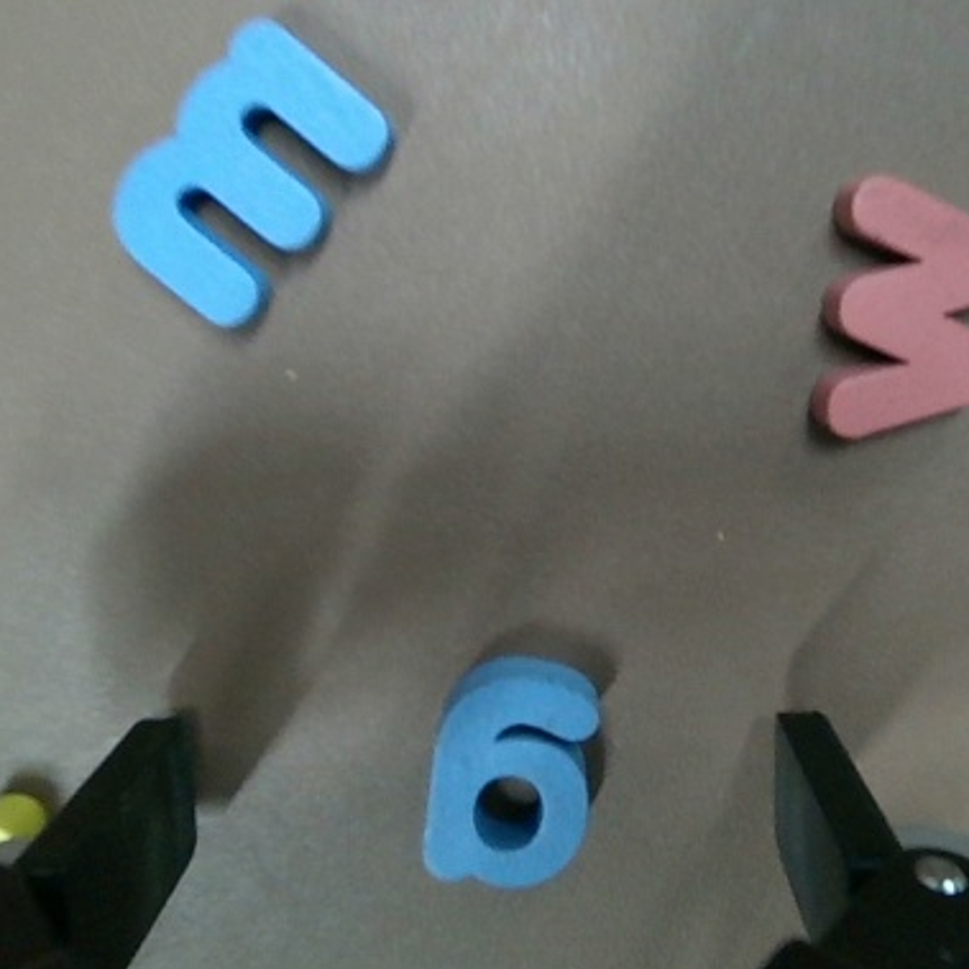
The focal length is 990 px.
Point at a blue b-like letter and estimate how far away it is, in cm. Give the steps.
Location: (515, 770)
Endpoints: (496, 885), (528, 657)
Size in the image = √((528 - 496)² + (885 - 657)²) = 230 px
Real size ≈ 3.5 cm
Depth = focal length × real size / size in the image = 990 × 3.5 / 230 = 15.1 cm
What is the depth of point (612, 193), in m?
0.141
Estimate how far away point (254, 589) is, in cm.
14.7
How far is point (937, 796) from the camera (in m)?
0.153
